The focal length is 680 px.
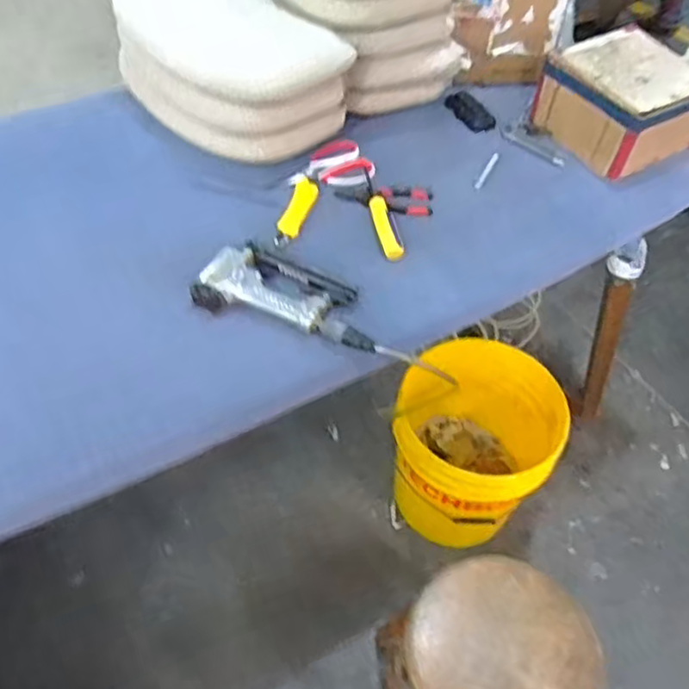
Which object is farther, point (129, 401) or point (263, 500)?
point (263, 500)

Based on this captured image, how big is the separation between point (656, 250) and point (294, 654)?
1.645 meters

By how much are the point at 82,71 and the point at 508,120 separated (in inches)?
73.00

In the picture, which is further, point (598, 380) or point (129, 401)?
point (598, 380)

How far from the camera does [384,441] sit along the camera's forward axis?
5.427 ft

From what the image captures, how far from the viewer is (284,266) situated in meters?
0.972

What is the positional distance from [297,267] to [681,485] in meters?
1.225

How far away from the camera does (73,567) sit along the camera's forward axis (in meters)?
1.443

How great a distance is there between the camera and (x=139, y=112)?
3.873 feet

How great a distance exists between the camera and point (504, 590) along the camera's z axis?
39.20 inches

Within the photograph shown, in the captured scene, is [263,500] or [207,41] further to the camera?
[263,500]

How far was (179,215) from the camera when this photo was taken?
1020 millimetres

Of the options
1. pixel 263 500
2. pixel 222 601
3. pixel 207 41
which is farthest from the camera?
pixel 263 500

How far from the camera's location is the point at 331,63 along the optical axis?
1016mm

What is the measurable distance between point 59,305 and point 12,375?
118 mm

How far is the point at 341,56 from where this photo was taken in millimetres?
1031

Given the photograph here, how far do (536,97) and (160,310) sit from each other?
2.606 ft

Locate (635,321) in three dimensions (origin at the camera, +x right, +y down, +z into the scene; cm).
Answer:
(84.0, -6.6, 195.5)

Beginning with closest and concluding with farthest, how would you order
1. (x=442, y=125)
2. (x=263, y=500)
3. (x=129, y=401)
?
1. (x=129, y=401)
2. (x=442, y=125)
3. (x=263, y=500)

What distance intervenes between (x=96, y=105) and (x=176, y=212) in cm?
35.4

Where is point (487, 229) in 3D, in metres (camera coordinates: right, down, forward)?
(0.224, -0.180, 1.062)

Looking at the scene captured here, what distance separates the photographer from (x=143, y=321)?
933 millimetres

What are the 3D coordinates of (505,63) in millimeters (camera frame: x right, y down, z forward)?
(311, -541, 1301)
